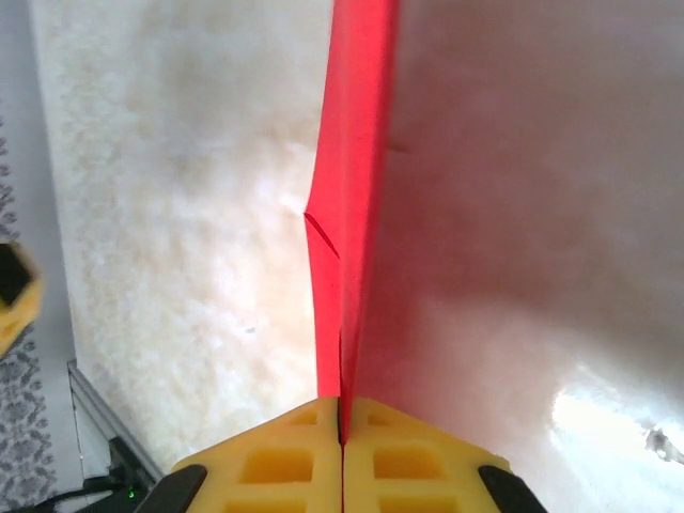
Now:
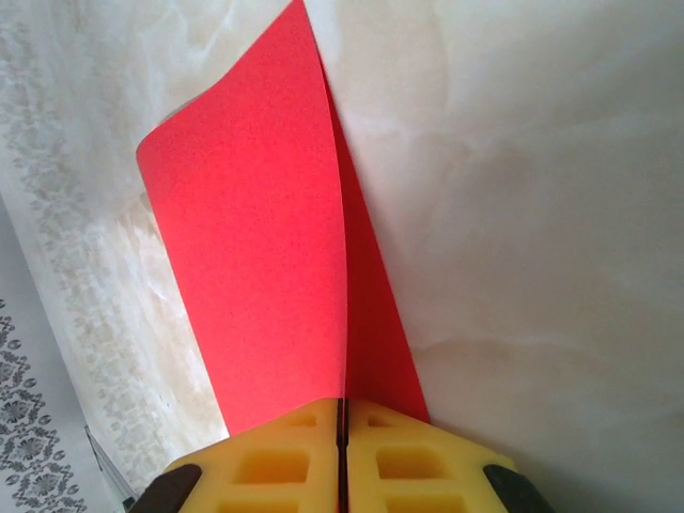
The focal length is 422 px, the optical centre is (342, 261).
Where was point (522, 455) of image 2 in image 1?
moved
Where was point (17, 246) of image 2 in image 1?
[43, 163]
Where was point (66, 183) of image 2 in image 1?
[184, 95]
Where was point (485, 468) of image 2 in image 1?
on the gripper
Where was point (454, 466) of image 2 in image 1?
on the gripper
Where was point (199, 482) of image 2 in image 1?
on the gripper
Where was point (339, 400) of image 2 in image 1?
on the gripper
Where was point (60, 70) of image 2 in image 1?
out of view
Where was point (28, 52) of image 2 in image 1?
out of view
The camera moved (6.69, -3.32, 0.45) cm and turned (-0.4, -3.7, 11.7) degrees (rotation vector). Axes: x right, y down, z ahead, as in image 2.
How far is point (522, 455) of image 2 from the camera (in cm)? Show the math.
Same point in image 1: it moved, so can't triangulate
Depth ~ 6.8 cm
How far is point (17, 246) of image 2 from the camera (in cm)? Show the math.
Same point in image 1: (43, 163)
Lens distortion: small
With the camera's turn undone = (43, 163) rotated by (0.4, 3.7, -11.7) degrees = (69, 222)
Parallax in x = 69 - 17 = 52 px
Pixels from centre = 69 - 342 = -273 px
Depth = (focal length * move right - pixels from centre * move ahead) / parallax = (422 * 6.69 - (-273) * 0.45) / 52 = (2823.18 - (-122.85)) / 52 = 2946.03 / 52 = 56.7 cm
